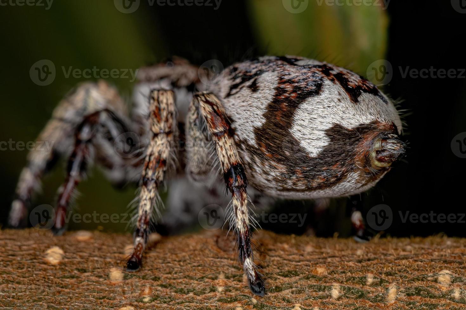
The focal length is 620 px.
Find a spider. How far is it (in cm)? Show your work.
Pixel: (227, 131)
Edge pixels: (28, 156), (400, 126)
Size in the image = sqrt((400 - 28)**2 + (156 - 126)**2) = 373 px
True size ~ 1.1 cm
Depth = focal length * true size / size in the image = 620 * 1.1 / 373 = 1.8 cm
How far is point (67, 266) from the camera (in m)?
0.017
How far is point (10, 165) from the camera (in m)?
0.026
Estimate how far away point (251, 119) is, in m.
0.018
